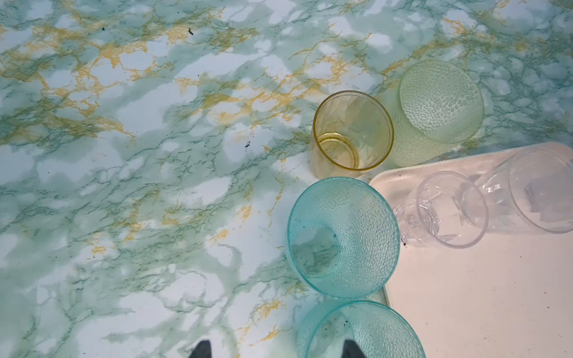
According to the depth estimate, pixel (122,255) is 0.303m from the camera.
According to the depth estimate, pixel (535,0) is 0.453m from the camera.
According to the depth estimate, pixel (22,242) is 0.296m from the camera.
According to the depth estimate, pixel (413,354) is 0.202m from the camera.
